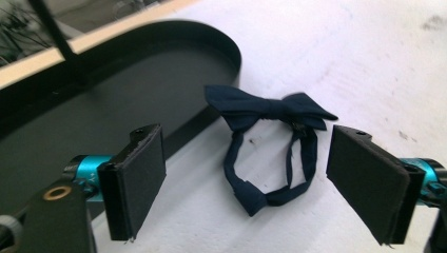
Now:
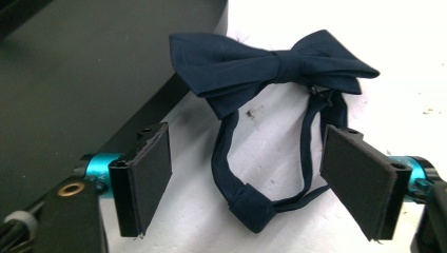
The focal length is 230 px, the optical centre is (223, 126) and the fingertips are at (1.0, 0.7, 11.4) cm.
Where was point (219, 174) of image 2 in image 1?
[228, 171]
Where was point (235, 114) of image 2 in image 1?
[241, 136]
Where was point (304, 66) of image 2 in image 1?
[286, 108]
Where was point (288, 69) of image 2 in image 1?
[275, 108]
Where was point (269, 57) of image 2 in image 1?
[263, 101]
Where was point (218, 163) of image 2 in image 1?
[228, 165]
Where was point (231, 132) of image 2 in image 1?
[238, 147]
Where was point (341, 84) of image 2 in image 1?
[312, 122]
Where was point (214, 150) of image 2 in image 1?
[226, 157]
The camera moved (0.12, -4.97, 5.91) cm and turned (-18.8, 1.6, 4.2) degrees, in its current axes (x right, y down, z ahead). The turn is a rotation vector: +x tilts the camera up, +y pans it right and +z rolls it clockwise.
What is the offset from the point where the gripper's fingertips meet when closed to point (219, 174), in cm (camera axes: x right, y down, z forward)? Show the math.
Same point in image 1: (228, 171)
Lens distortion: small
Without the rotation = (228, 171) rotated by (18.8, -1.6, -4.2) degrees = (222, 95)
Parallax in y = 95 - 174 = -79 px
Pixels from centre = 95 - 126 = -31 px
Depth = (focal length × move down - pixels from centre × move ahead) / parallax = (230 × (-4.97) - (-31) × 5.91) / (-79) = (-1143.1 - (-183.21)) / (-79) = -959.89 / (-79) = 12.2 cm
Right of the camera = (x - centre x) × depth / focal length = (219 - 223) × 12.2 / 230 = -0.2 cm
Down from the camera = (y - centre y) × depth / focal length = (174 - 126) × 12.2 / 230 = 2.5 cm
From the fingertips = (right, down, depth) - fingertips = (-0.2, 2.5, 12.2) - (1.0, 0.7, 11.4) = (-1.2, 1.8, 0.8) cm
Between the fingers? no
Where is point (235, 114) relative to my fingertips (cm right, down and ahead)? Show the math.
Same point in image 1: (241, 136)
Lens distortion: small
Without the rotation = (241, 136) rotated by (18.8, -1.6, -4.2) degrees = (233, 58)
Parallax in y = 58 - 114 = -56 px
Pixels from centre = 58 - 126 = -68 px
Depth = (focal length × move down - pixels from centre × move ahead) / parallax = (230 × (-4.97) - (-68) × 5.91) / (-56) = (-1143.1 - (-401.88)) / (-56) = -741.22 / (-56) = 13.2 cm
Right of the camera = (x - centre x) × depth / focal length = (235 - 223) × 13.2 / 230 = 0.7 cm
Down from the camera = (y - centre y) × depth / focal length = (114 - 126) × 13.2 / 230 = -0.7 cm
From the fingertips = (right, down, depth) - fingertips = (0.7, -0.7, 13.2) - (1.0, 0.7, 11.4) = (-0.3, -1.4, 1.8) cm
Between the fingers? no
